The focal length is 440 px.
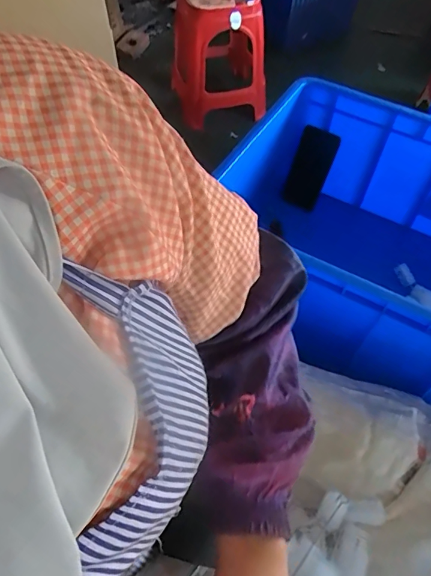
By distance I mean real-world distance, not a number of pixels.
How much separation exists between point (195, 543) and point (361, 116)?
2.530ft

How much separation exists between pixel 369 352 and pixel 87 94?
52.9 centimetres

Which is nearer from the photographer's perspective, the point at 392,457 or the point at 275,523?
the point at 275,523

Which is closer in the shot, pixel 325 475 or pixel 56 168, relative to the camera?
pixel 56 168

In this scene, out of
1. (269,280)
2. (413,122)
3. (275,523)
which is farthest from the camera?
(413,122)

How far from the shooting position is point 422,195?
35.00 inches

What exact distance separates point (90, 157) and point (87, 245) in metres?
0.04

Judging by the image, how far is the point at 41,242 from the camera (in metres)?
0.19

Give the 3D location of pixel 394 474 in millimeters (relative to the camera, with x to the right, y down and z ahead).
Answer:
(209, 217, 512)

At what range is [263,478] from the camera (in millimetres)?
315

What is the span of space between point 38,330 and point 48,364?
0.052 ft

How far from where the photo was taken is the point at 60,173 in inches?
7.78

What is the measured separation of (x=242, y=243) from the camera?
33.4 centimetres

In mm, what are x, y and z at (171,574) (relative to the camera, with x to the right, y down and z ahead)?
(-38, 252, 387)

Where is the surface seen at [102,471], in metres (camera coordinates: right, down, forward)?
(-0.049, 0.080, 0.192)

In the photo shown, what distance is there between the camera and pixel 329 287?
0.59 m

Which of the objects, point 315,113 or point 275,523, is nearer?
point 275,523

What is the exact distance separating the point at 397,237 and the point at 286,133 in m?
0.33

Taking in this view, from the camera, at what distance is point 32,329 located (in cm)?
17.5

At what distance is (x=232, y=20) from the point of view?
1.68 metres

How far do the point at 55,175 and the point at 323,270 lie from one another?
444mm

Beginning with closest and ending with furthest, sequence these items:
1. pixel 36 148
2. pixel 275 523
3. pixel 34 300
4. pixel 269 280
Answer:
pixel 34 300 < pixel 36 148 < pixel 275 523 < pixel 269 280

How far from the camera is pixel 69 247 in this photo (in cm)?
20.5
